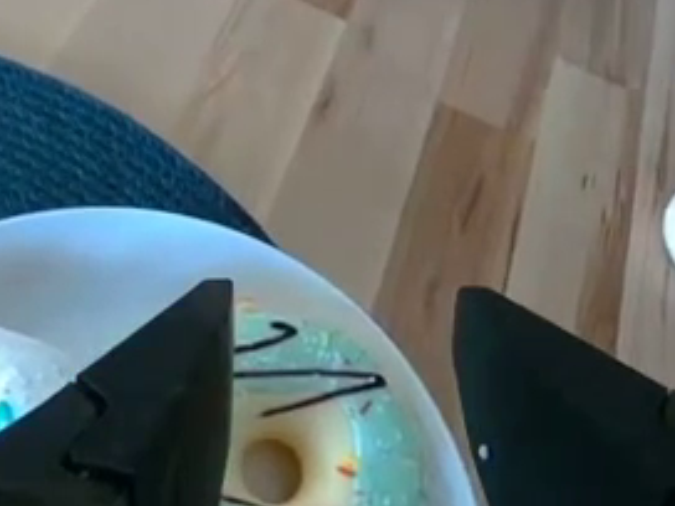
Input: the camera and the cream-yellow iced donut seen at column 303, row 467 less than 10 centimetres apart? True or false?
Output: false
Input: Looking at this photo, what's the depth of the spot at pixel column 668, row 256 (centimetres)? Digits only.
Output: 32.2
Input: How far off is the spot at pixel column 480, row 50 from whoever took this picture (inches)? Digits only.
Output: 13.3
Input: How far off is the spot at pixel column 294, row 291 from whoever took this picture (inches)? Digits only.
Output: 9.4
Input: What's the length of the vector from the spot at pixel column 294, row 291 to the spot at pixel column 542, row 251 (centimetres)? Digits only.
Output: 11.2
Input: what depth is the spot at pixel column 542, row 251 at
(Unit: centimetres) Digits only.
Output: 30.5
